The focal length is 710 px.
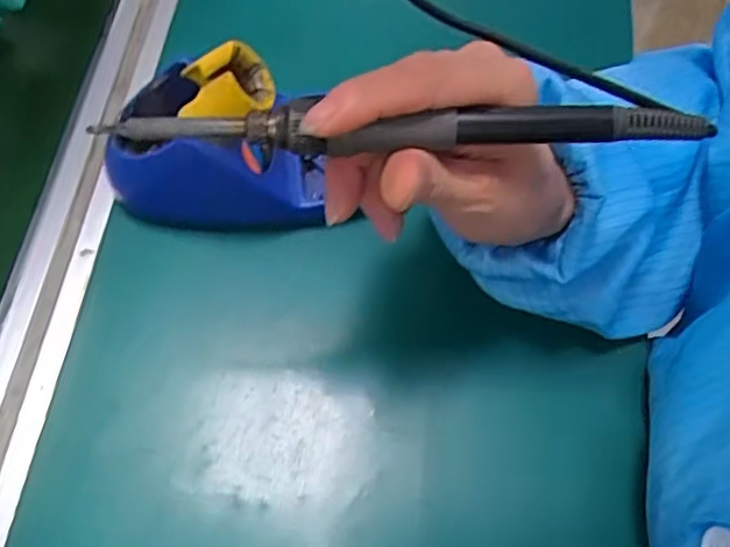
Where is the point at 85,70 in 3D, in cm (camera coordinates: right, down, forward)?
(-18.0, -13.1, 45.8)

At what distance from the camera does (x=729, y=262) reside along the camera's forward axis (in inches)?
13.16

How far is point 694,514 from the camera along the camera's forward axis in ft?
0.855

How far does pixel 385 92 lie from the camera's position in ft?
0.763

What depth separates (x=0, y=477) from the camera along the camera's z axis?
0.347 m

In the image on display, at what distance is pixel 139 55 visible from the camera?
1.442 ft

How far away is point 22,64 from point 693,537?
0.458m

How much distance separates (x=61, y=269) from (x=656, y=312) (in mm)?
318

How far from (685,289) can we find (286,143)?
23.2cm

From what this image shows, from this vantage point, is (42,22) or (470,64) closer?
(470,64)

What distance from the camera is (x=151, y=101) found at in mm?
374

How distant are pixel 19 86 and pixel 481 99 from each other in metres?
0.344

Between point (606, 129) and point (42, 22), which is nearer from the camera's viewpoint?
point (606, 129)

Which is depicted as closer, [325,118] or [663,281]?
[325,118]

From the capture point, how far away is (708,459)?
0.263 m

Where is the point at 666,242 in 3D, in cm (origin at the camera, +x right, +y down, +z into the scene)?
(15.6, -1.6, 36.9)

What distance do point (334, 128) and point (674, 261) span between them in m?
0.222

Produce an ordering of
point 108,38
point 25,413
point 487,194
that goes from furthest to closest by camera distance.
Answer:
1. point 108,38
2. point 25,413
3. point 487,194

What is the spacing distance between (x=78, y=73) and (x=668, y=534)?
42.1 cm

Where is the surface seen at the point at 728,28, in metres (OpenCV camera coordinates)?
(0.183, -0.124, 0.360)

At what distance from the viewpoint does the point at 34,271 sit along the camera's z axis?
389 millimetres

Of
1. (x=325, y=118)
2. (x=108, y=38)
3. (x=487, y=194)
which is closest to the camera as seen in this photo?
(x=325, y=118)

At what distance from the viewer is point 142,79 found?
0.423m
